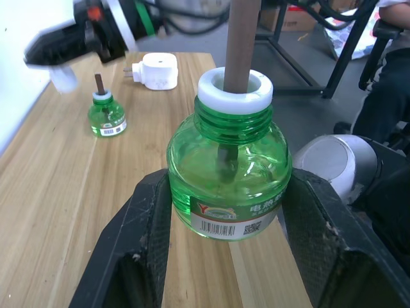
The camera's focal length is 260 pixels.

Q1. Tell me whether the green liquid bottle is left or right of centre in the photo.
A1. left

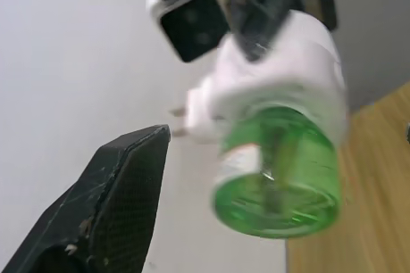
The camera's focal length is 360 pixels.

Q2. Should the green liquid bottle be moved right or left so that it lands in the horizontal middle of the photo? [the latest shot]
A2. left

